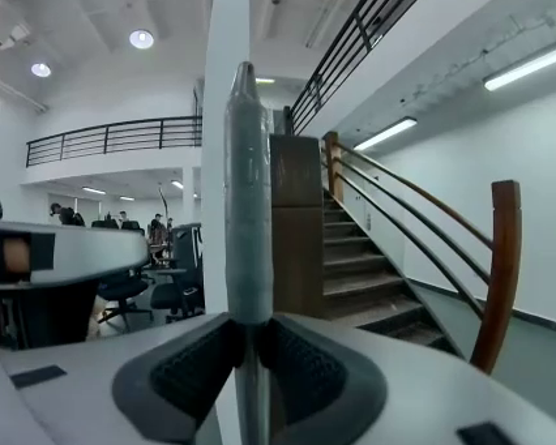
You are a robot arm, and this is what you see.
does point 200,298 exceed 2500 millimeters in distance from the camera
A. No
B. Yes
A
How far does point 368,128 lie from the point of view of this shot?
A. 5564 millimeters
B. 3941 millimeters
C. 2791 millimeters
C
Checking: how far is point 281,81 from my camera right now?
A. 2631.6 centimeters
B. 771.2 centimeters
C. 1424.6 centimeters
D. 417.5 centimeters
D
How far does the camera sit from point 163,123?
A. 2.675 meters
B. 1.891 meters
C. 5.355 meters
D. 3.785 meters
D
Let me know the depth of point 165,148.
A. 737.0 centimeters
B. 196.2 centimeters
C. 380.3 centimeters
C
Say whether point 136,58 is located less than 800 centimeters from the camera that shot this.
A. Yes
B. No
A
